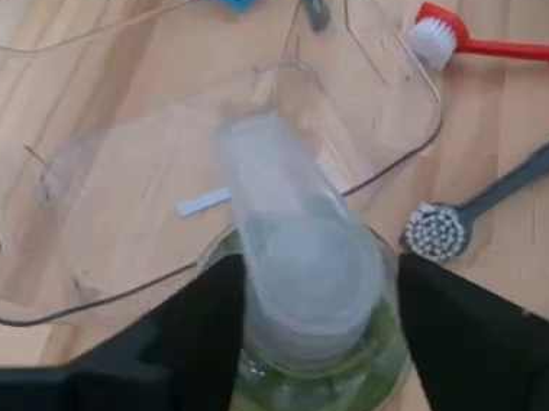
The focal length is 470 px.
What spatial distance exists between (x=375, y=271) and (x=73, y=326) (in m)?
0.266

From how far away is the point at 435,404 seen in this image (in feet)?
0.287

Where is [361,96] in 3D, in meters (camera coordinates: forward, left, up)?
(0.376, -0.070, 0.088)

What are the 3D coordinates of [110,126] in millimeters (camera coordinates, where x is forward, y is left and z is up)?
(364, 127, 61)

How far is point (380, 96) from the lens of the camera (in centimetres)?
37.6

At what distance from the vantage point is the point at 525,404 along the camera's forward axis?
2.38 inches

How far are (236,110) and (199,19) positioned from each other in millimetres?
98

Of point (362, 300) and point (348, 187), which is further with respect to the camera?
point (348, 187)

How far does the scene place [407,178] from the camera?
1.151ft

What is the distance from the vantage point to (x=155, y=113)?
1.210ft

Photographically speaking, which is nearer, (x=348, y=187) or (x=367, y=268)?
(x=367, y=268)

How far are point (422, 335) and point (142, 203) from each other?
0.281m

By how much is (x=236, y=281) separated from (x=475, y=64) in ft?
1.210

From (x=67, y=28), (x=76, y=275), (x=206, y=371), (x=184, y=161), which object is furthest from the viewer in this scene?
(x=67, y=28)

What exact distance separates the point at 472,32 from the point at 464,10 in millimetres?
24

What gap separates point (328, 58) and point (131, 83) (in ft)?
0.534

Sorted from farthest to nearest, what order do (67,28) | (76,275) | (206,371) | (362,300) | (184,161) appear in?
1. (67,28)
2. (184,161)
3. (76,275)
4. (362,300)
5. (206,371)

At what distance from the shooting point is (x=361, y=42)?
39.4 centimetres

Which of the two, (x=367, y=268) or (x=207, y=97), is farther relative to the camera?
(x=207, y=97)

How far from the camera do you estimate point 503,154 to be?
14.12 inches

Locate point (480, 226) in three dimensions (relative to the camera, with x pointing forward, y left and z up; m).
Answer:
(0.338, -0.149, -0.015)

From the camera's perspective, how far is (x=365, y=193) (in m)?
0.346

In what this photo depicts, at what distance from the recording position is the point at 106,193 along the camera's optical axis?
345mm
